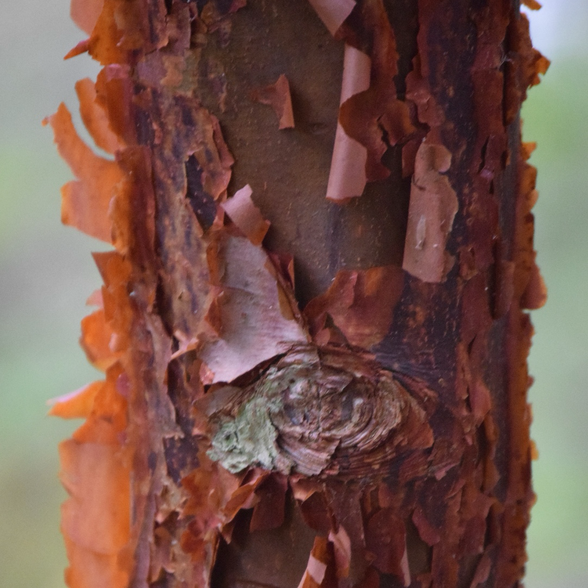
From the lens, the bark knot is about 0.210 m away.
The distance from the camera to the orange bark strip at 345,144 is 0.205 m.
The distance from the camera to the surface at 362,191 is 0.208 m.
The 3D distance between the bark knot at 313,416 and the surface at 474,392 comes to 0.042 m.
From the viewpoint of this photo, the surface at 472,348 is 0.224 m away.
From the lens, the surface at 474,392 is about 0.224 m away.
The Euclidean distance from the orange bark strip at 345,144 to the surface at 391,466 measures 0.076 m.
